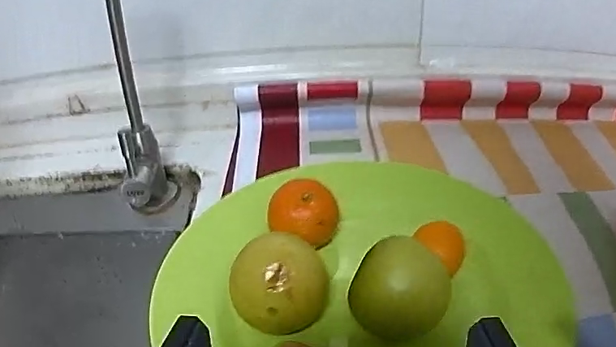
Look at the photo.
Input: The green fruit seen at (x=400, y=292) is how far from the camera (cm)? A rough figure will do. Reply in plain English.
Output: Relative to the camera, the green fruit seen at (x=400, y=292) sits at a depth of 21 centimetres.
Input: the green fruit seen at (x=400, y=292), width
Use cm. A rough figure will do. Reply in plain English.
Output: The span of the green fruit seen at (x=400, y=292) from edge to edge is 4 centimetres.
